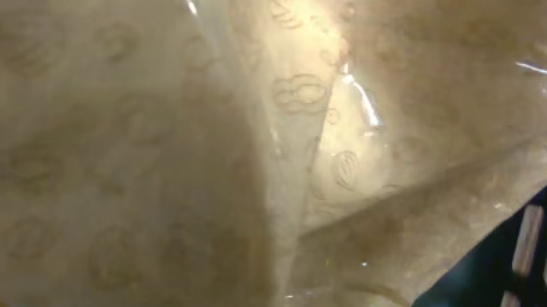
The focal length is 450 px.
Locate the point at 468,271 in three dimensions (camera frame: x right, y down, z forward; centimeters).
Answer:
(8.4, 5.1, 20.5)

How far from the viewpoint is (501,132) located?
166mm

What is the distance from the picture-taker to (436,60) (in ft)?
0.557

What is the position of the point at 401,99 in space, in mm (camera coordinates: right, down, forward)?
(45, -19, 165)

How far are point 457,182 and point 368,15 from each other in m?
0.067

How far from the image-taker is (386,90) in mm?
165

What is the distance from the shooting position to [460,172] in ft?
0.535

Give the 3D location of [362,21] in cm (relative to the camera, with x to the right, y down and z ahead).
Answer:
(3.2, -4.8, 16.7)

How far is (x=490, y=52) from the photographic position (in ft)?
0.565

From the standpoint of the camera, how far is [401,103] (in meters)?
0.165

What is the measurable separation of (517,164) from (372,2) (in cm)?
7.7

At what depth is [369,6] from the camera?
0.167 meters

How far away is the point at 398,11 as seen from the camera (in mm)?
168

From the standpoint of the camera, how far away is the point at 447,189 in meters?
0.162

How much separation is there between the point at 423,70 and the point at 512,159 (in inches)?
1.72
